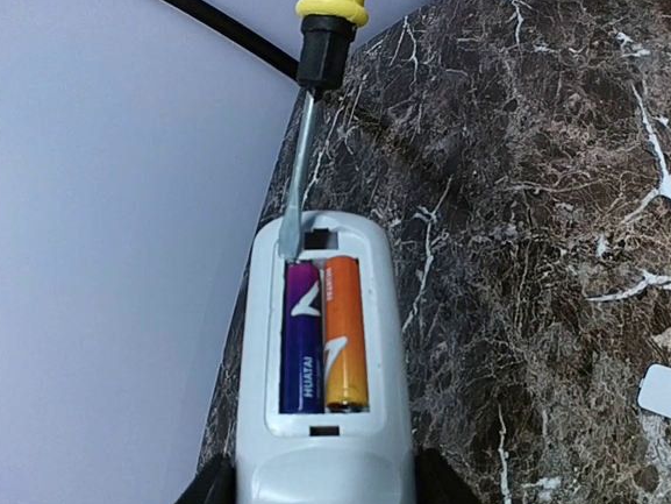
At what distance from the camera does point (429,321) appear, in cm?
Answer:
about 33.5 centimeters
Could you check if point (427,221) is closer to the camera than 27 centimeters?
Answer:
no
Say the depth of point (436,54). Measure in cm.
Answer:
about 47.1 centimeters
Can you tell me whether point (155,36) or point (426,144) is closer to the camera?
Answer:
point (426,144)
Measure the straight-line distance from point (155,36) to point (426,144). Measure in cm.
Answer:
about 56.8 centimeters
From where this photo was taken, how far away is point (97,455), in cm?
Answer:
about 47.0 centimeters
